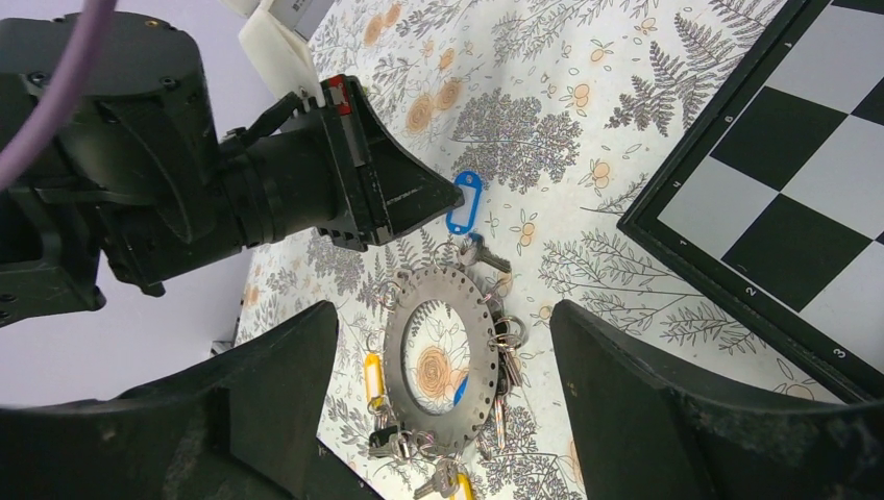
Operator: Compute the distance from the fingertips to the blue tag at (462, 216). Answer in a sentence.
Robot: The gap from the gripper tips to the blue tag at (462, 216) is around 21.1 cm.
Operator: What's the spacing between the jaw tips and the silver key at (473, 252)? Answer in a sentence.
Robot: The gap from the gripper tips to the silver key at (473, 252) is around 19.3 cm.
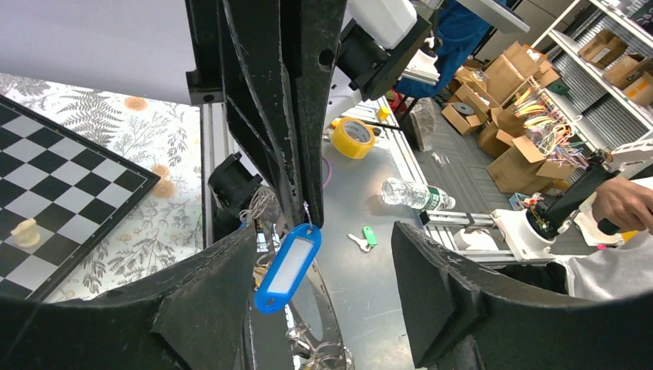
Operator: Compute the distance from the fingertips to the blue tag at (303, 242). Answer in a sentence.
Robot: The gap from the gripper tips to the blue tag at (303, 242) is around 1.5 cm.
